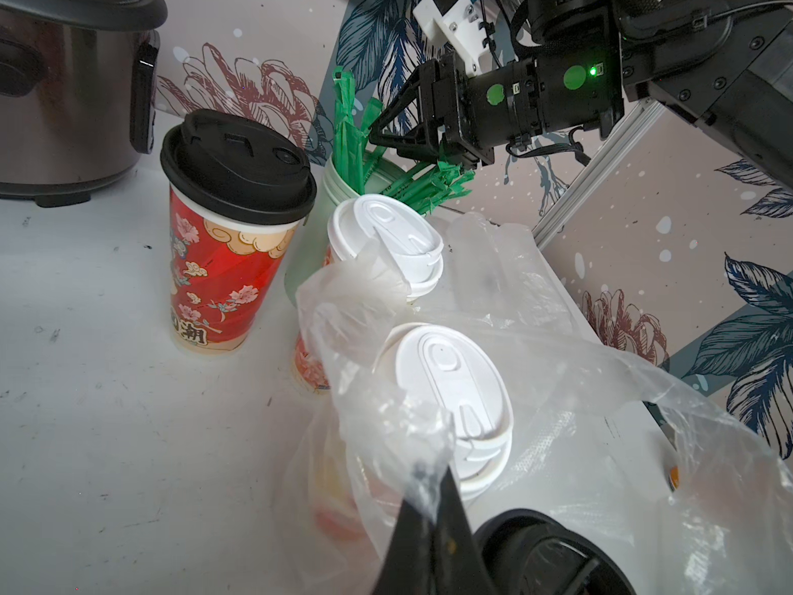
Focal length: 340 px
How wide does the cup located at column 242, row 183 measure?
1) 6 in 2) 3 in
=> 2) 3 in
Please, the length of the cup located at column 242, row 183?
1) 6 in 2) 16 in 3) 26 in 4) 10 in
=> 1) 6 in
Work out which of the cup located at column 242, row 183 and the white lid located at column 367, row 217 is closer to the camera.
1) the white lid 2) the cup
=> 2) the cup
